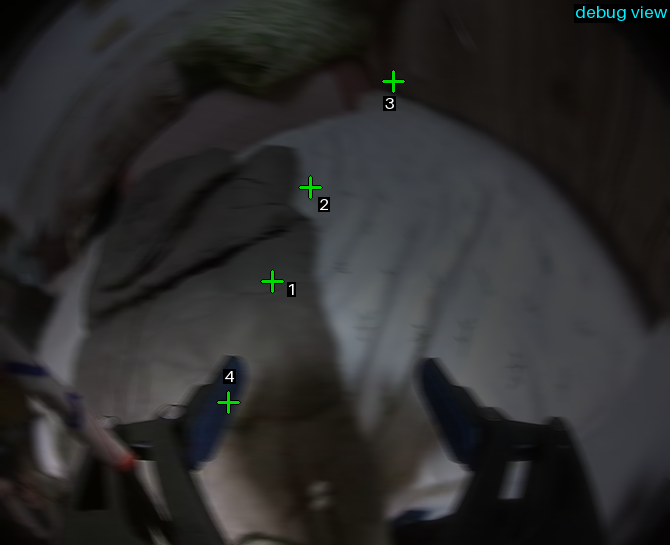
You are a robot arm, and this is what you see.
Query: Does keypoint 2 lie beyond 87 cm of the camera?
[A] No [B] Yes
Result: [A]
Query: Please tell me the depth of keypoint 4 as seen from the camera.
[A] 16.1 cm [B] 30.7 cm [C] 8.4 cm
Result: [C]
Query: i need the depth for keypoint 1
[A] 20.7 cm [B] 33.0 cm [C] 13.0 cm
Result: [A]
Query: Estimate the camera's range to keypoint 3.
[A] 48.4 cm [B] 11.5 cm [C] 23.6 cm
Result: [A]
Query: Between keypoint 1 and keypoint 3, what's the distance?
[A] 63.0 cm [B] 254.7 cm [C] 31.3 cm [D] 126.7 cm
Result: [A]
